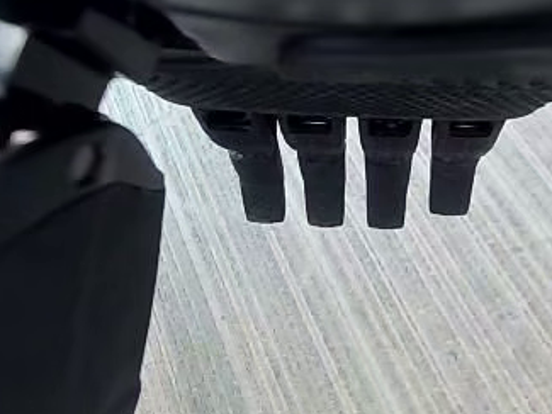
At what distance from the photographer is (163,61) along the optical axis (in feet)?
0.269

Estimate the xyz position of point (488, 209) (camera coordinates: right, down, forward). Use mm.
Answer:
(240, 4, 551)

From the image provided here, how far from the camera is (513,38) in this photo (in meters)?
0.057

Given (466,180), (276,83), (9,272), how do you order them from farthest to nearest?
(466,180), (276,83), (9,272)

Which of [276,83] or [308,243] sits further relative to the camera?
[308,243]

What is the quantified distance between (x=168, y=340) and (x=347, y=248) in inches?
9.90

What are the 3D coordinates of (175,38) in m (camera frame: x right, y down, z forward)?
(-0.013, -0.023, 0.071)

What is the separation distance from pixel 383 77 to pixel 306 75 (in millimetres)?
10

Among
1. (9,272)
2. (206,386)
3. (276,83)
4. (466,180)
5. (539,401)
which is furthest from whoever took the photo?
(206,386)

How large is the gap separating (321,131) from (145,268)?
6.1 centimetres

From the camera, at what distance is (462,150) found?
136 millimetres

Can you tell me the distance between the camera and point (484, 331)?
0.520 meters

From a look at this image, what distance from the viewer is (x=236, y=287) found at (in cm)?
67.0

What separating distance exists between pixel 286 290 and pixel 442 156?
510mm

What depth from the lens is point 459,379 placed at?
0.521m

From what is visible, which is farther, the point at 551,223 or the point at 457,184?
the point at 551,223

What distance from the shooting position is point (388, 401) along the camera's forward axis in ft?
1.803

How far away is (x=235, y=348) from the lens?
64.7 cm

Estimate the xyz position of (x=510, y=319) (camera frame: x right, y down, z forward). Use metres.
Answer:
(0.244, 0.120, 0.511)

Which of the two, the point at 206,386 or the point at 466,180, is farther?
the point at 206,386

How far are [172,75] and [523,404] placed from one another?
527mm

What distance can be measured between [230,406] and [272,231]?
0.207 meters

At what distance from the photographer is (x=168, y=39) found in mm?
70
